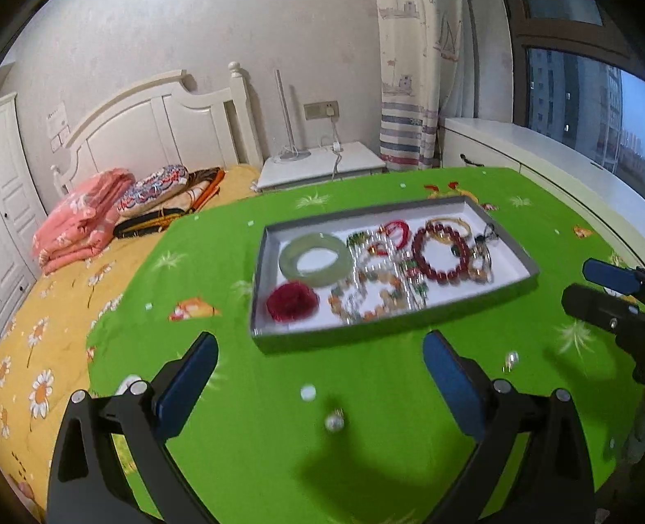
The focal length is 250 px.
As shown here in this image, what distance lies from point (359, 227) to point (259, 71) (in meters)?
1.147

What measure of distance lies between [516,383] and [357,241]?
0.762 feet

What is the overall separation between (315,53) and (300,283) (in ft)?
4.101

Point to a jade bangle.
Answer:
[315, 260]

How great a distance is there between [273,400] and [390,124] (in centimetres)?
107.3

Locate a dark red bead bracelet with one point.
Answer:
[441, 255]

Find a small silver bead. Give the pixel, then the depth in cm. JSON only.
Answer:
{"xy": [335, 422], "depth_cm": 15.1}

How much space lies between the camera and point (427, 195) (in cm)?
38.9

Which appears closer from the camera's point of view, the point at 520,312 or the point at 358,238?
the point at 520,312

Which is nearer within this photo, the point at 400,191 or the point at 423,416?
the point at 423,416

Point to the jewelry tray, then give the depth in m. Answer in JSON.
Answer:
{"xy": [523, 261], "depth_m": 0.218}

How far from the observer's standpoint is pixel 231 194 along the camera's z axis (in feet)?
3.162

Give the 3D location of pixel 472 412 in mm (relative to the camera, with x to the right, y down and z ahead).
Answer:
(49, 49, 61)

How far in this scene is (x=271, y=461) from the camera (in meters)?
0.138

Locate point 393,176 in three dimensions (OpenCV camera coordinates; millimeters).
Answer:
(140, -168, 462)

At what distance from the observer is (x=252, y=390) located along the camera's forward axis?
18.5 cm

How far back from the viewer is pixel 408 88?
0.802 meters

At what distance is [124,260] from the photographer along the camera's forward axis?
0.723 meters

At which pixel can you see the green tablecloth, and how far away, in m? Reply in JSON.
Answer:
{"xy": [363, 445], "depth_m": 0.141}

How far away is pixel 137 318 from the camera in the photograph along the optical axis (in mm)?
261

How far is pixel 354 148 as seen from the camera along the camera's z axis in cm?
114.7

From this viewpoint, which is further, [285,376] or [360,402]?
[285,376]
